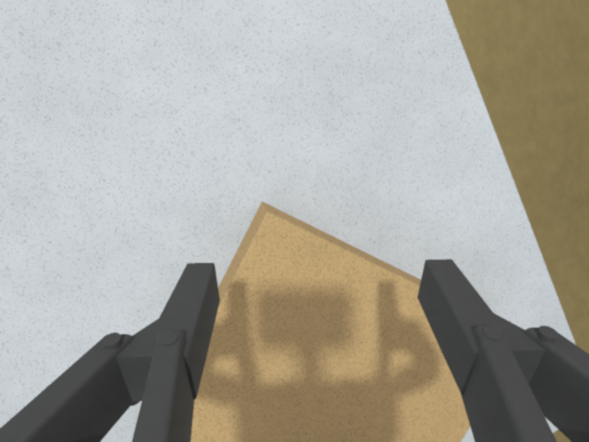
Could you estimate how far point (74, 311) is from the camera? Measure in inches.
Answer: ~9.3 in
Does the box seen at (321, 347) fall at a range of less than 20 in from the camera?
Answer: yep
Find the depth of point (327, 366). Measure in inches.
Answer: ~9.2 in
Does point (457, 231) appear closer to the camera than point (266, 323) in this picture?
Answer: nope
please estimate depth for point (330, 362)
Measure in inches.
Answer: ~9.1 in
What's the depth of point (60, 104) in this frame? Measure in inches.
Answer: ~8.3 in
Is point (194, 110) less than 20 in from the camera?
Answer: yep
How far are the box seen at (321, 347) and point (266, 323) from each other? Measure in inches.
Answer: ~1.6 in
